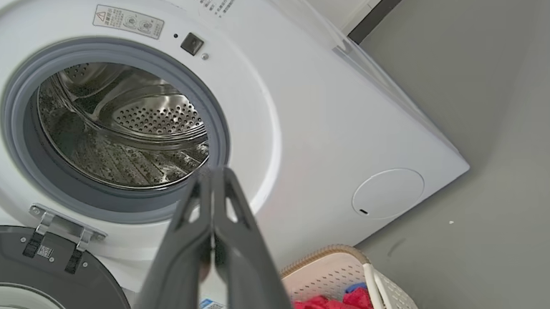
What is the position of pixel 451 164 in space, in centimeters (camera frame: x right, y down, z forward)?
(26.3, 1.5, 59.2)

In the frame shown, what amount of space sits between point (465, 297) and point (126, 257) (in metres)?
0.56

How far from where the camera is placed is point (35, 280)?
510 millimetres

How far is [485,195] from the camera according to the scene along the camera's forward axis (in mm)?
598

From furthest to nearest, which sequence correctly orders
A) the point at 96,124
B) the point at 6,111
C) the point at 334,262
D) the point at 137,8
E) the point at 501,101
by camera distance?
the point at 96,124 → the point at 501,101 → the point at 334,262 → the point at 6,111 → the point at 137,8

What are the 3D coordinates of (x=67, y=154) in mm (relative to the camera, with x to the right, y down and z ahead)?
(-391, -1, 612)

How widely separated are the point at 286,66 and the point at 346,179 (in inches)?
8.68

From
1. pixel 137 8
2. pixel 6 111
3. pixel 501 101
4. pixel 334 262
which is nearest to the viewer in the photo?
pixel 137 8

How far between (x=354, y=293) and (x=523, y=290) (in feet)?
0.70

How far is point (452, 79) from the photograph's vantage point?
0.76 m

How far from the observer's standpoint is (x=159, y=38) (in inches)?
16.52

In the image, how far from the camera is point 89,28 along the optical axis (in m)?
0.40

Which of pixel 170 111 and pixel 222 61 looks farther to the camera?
pixel 170 111

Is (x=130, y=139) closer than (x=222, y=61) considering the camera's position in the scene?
No

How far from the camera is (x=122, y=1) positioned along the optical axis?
38.4 cm

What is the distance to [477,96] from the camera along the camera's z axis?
0.70 metres

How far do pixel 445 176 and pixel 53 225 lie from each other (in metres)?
0.66

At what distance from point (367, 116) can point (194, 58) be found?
0.25 meters

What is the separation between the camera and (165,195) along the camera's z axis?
0.63m

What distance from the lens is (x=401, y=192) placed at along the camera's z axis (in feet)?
2.01

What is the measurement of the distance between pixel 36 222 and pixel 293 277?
1.531 feet

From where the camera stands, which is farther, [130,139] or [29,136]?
[130,139]

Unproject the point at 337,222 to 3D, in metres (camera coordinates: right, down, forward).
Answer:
(0.104, 0.116, 0.639)
